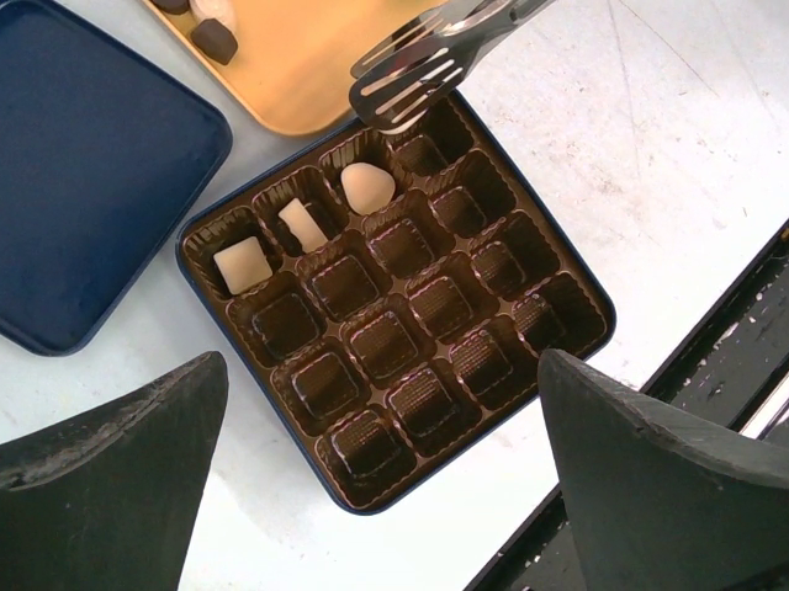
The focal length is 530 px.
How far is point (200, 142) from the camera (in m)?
0.343
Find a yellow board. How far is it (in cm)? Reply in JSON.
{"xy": [303, 37], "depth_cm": 35.8}
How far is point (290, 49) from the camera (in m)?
0.356
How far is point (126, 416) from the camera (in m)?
0.095
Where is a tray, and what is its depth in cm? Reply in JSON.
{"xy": [46, 153], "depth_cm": 33.5}
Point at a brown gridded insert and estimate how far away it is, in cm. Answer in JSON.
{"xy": [395, 329], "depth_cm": 32.9}
